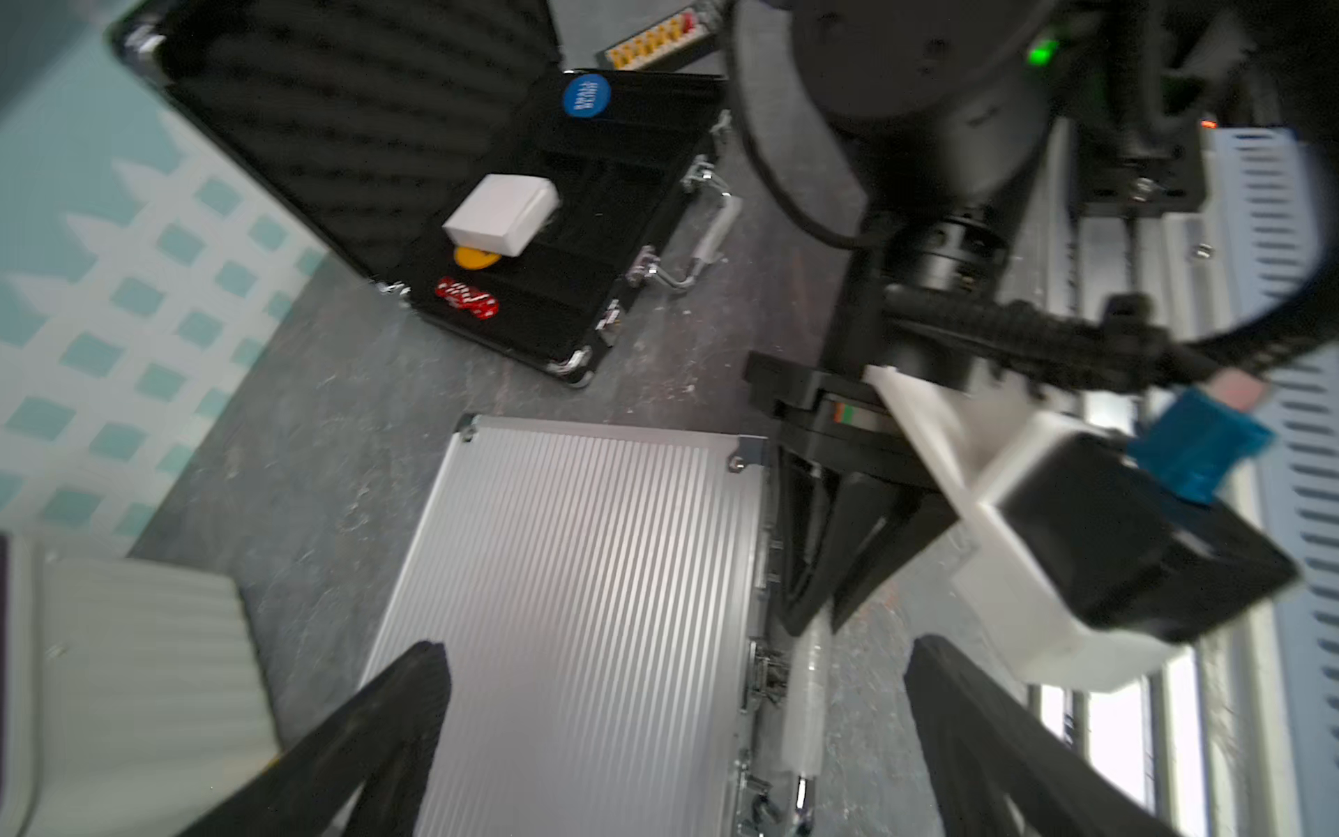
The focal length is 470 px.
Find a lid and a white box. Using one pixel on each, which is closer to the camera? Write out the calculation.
Lid: pixel (360, 100), depth ≈ 34.0 cm
White box: pixel (509, 204), depth ≈ 41.0 cm
Comparison: 34.0 < 41.0
Answer: lid
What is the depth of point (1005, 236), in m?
0.160
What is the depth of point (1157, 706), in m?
0.208
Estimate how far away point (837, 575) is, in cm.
18.0
